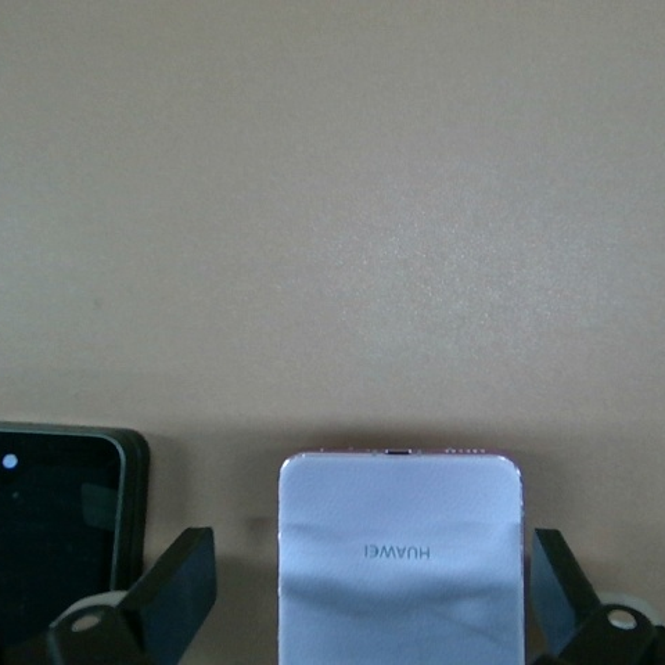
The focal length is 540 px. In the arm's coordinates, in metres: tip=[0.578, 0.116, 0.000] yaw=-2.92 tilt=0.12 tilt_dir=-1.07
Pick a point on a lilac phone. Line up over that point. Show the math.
Lilac phone: at (401, 554)
Spot straight below the gripper: (373, 541)
Offset right in the image ≈ 0.008 m
Offset up in the image ≈ 0.001 m
Image right, in the arm's axes = (cos(yaw), sin(yaw)) = (cos(-2.92), sin(-2.92)) = (-0.976, -0.220)
Image up, in the arm's axes = (-sin(yaw), cos(yaw)) = (0.220, -0.976)
Move = offset right × image right + offset up × image up = 0.008 × (-0.976, -0.220) + 0.001 × (0.220, -0.976) = (-0.008, -0.003) m
Target = tip + move = (0.578, 0.116) + (-0.008, -0.003) = (0.570, 0.113) m
Distance to move = √((-0.008)² + (-0.003)²) = 0.009 m
Lined up before moving (within 0.02 m)? 0.009 < 0.02, so yes
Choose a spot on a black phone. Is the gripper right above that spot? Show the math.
Black phone: at (43, 525)
Spot straight below the gripper: (373, 541)
Offset right in the image ≈ -0.105 m
Offset up in the image ≈ 0.005 m
Image right, in the arm's axes = (cos(yaw), sin(yaw)) = (cos(-2.92), sin(-2.92)) = (-0.976, -0.220)
Image up, in the arm's axes = (-sin(yaw), cos(yaw)) = (0.220, -0.976)
Move = offset right × image right + offset up × image up = -0.105 × (-0.976, -0.220) + 0.005 × (0.220, -0.976) = (0.104, 0.018) m
Target = tip + move = (0.578, 0.116) + (0.104, 0.018) = (0.682, 0.134) m
Distance to move = √(0.104² + 0.018²) = 0.106 m
Lined up (within 0.02 m)? 0.106 ≥ 0.02, so no
